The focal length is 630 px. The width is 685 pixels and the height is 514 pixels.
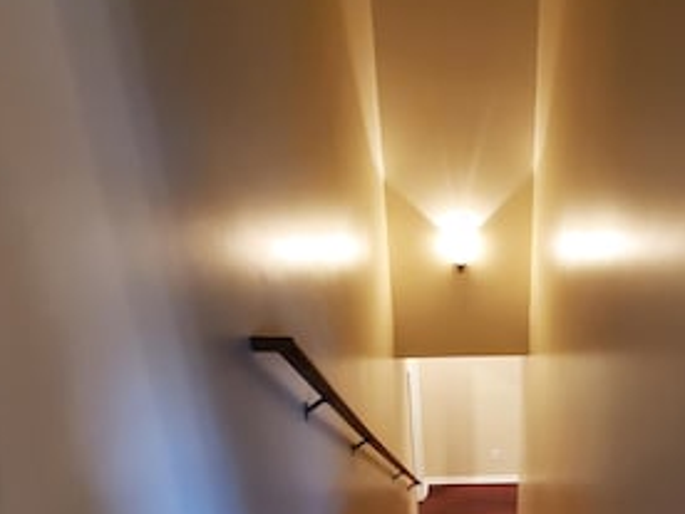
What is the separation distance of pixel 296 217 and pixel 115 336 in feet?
3.72

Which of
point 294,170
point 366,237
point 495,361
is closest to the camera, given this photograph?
point 294,170

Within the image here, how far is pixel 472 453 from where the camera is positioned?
20.4 ft

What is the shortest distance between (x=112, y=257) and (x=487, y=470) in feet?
19.5

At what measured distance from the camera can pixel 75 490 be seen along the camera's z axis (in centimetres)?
86

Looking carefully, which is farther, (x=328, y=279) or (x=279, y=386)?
(x=328, y=279)

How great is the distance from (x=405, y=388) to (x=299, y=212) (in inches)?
132

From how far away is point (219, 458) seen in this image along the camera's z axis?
132 cm

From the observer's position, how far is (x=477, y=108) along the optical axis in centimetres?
381

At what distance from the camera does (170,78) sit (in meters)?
1.24

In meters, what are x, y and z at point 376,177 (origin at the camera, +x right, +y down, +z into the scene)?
(0.25, -0.43, 3.86)

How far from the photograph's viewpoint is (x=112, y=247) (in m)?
1.02

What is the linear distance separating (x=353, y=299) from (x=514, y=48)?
174 centimetres

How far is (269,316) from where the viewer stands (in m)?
1.73

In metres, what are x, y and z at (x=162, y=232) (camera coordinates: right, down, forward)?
(-0.28, -0.03, 1.16)

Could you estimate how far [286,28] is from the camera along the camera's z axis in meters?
2.07

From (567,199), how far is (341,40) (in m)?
1.18

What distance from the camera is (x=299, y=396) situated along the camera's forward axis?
1.96 metres

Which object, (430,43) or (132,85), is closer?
(132,85)

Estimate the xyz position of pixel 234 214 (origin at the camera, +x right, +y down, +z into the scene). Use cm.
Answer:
(-21, -8, 151)

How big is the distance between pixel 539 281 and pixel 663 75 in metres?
2.62

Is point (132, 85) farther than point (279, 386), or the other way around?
point (279, 386)

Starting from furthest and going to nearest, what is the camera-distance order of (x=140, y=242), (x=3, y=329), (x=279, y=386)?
(x=279, y=386) > (x=140, y=242) > (x=3, y=329)
